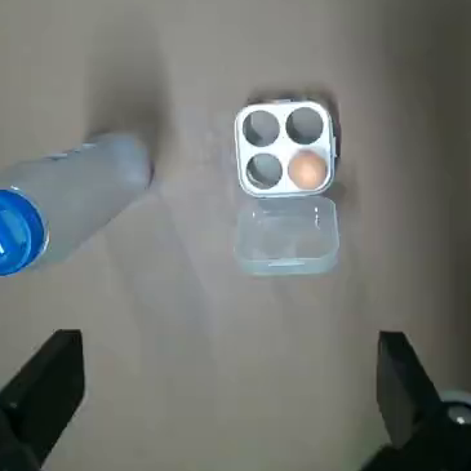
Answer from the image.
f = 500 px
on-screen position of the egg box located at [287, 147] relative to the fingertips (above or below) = above
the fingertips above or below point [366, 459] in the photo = above
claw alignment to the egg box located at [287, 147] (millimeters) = 31 to the right and 32 up
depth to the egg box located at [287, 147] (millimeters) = 546
